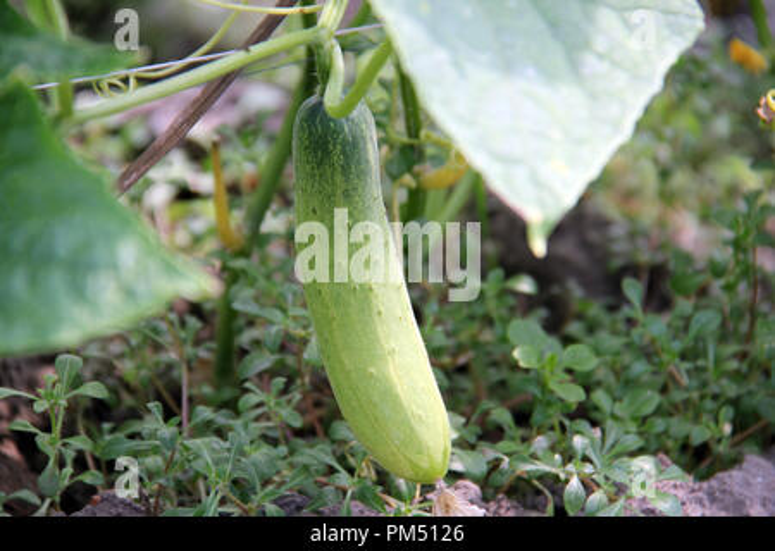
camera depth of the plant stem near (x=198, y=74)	49 cm
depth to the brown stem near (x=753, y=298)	71 cm
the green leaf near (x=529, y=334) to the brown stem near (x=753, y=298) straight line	16 cm
